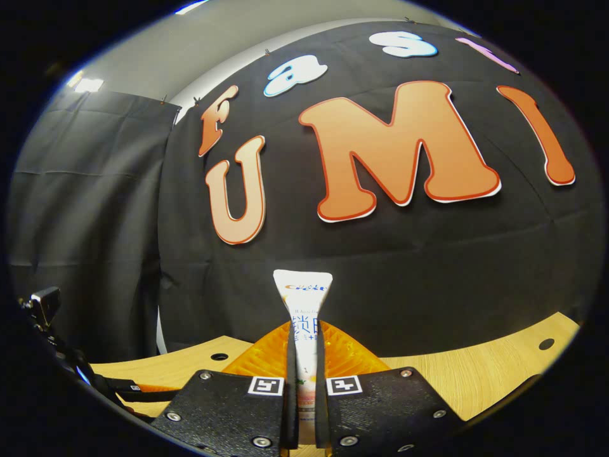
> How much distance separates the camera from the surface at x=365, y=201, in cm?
about 36.3 cm
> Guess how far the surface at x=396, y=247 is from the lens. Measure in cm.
about 33.9 cm
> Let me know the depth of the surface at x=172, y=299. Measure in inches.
about 24.7 in
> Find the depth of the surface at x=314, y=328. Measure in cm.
about 12.2 cm
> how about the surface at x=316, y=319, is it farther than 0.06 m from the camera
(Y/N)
Y
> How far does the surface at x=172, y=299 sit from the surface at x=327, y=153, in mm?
about 789 mm
